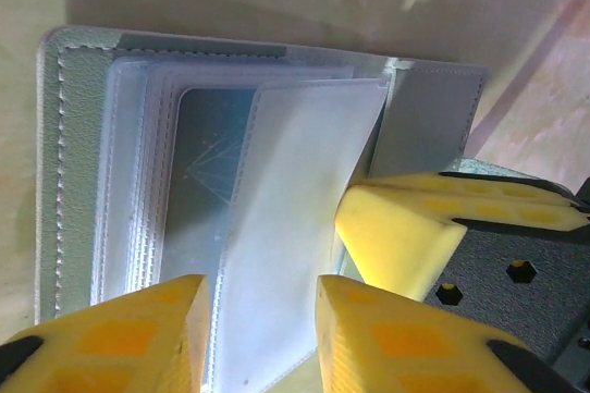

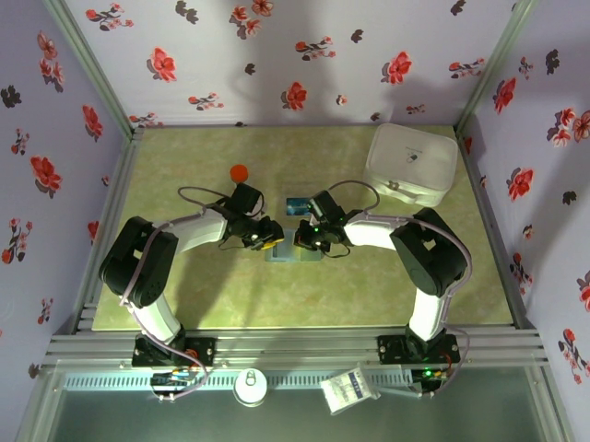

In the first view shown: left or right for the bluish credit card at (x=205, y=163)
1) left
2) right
1
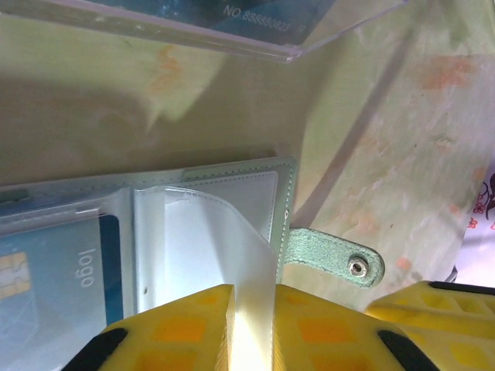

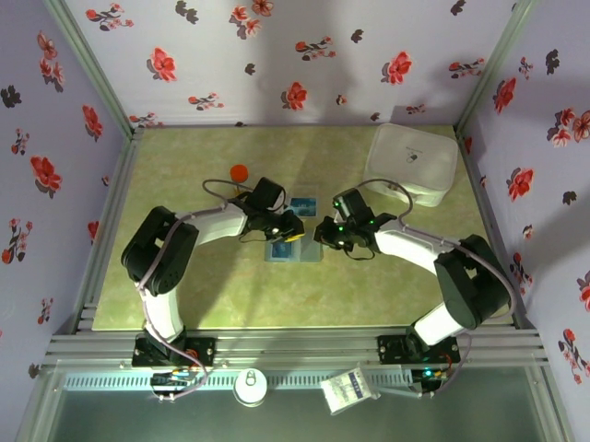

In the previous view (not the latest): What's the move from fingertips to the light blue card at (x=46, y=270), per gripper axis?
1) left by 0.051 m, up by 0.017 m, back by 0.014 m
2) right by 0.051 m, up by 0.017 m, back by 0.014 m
1
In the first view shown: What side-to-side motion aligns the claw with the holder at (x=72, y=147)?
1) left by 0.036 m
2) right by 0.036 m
1
